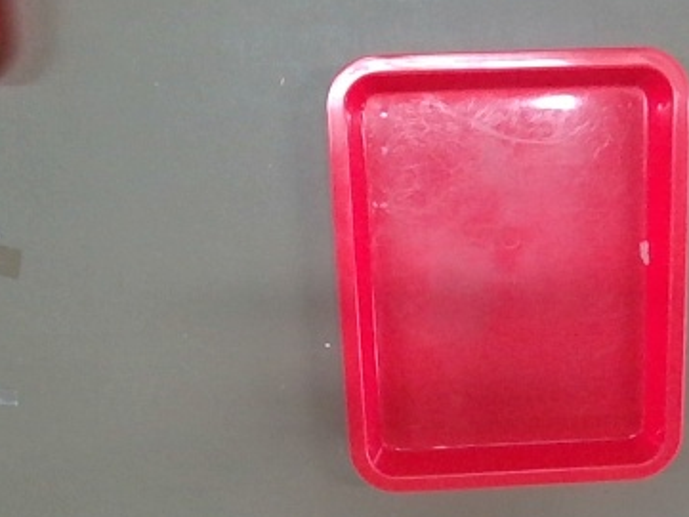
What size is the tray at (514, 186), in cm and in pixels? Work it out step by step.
Physical span ≈ 33.2 cm
Edges: (507, 54), (522, 483)
Apparent span = sqrt((522 - 507)^2 + (483 - 54)^2) = 429 px
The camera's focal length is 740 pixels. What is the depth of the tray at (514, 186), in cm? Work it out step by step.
Distance = focal length * physical span / apparent span = 740 * 33.2 / 429 = 57.3 cm
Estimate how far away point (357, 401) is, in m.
0.58
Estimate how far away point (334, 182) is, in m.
0.54
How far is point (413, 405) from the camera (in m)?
0.60
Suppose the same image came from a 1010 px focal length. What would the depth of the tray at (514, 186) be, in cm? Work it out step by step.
Distance = focal length * physical span / apparent span = 1010 * 33.2 / 429 = 78.2 cm
